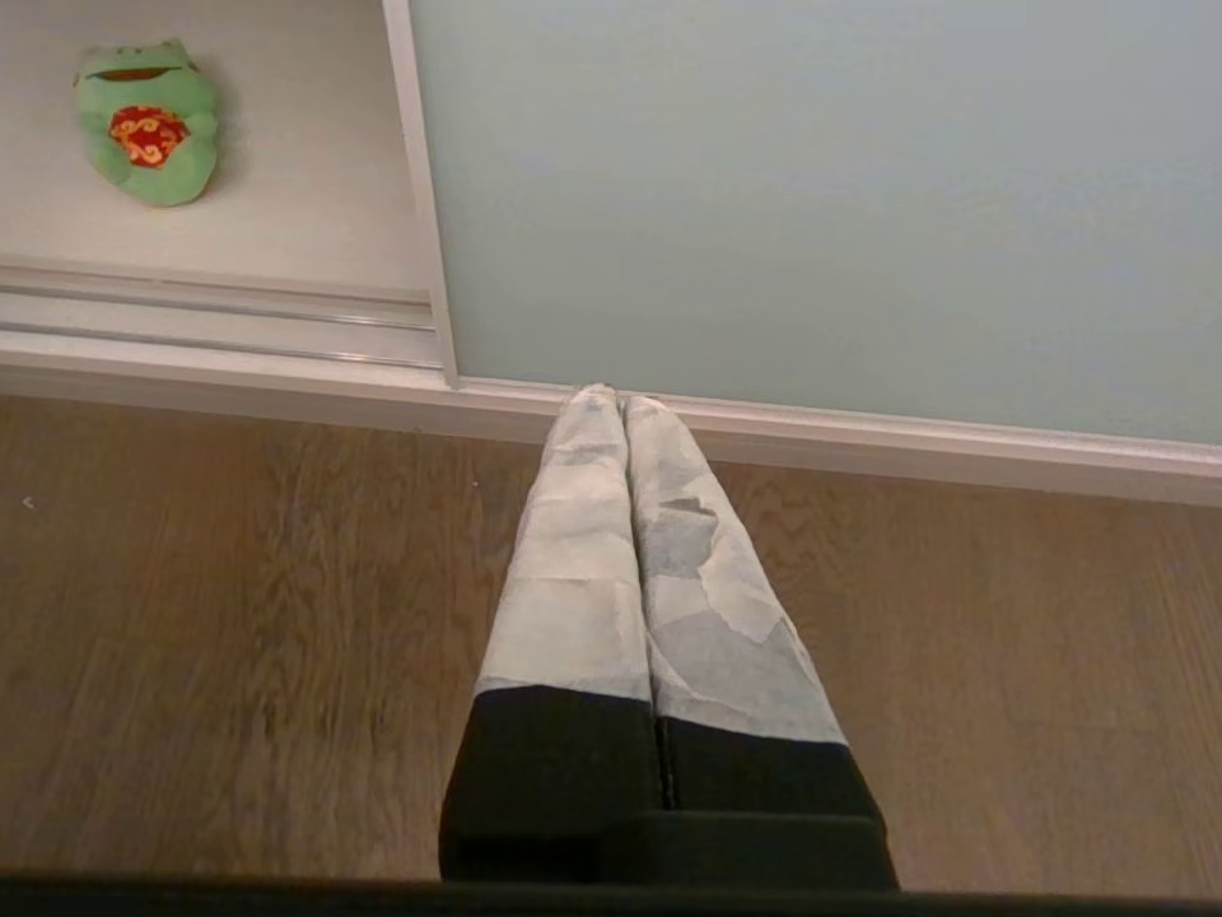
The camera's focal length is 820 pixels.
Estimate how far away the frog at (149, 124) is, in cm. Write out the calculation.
True size ~ 11.9 cm
Edge pixels: (84, 131), (217, 117)
Size in the image = sqrt((217 - 84)**2 + (131 - 117)**2) = 134 px
Depth = focal length * true size / size in the image = 820 * 11.9 / 134 = 72.8 cm
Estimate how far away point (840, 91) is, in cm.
42.8
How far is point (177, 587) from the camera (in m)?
0.706
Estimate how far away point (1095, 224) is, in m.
0.495
